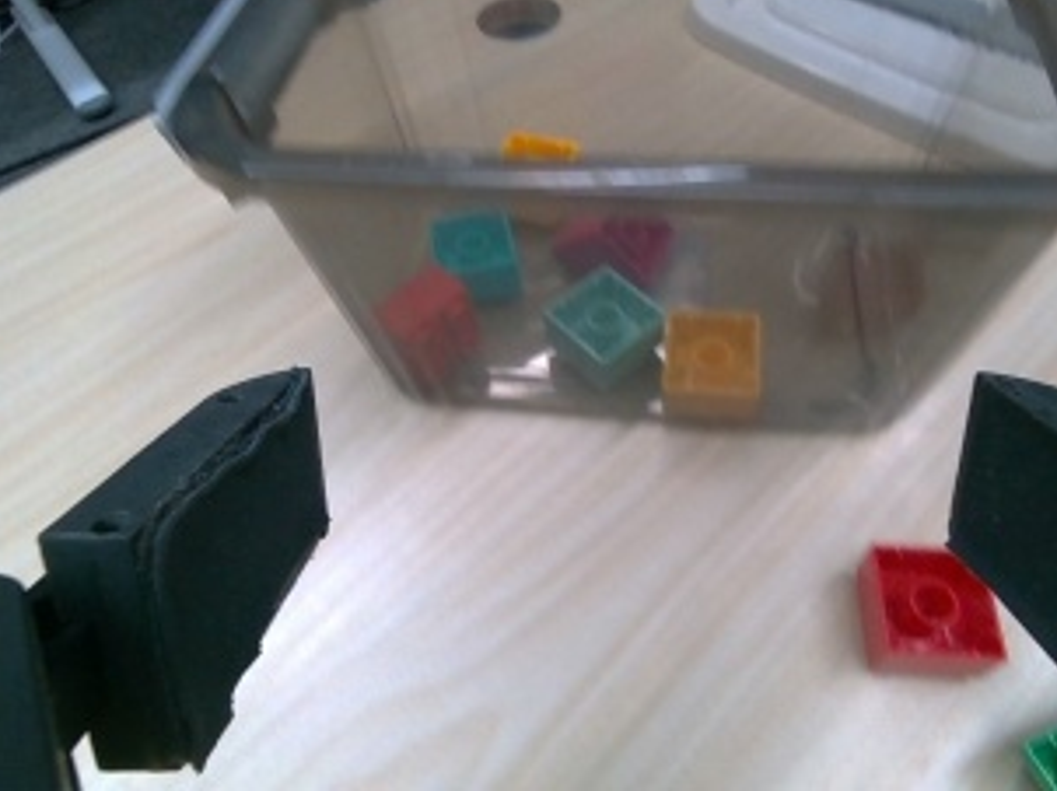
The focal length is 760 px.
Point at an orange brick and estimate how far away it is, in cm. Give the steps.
Pixel: (712, 337)
Opposite edges: (666, 365), (757, 365)
Apparent size = 757 - 666 = 91 px
Actual size ≈ 2.8 cm
Depth = focal length · actual size / apparent size = 760 · 2.8 / 91 = 23.4 cm
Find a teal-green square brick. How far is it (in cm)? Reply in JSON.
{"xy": [603, 320], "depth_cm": 22.4}
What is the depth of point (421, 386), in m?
0.275
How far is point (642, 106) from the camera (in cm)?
36.2
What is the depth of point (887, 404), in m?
0.249
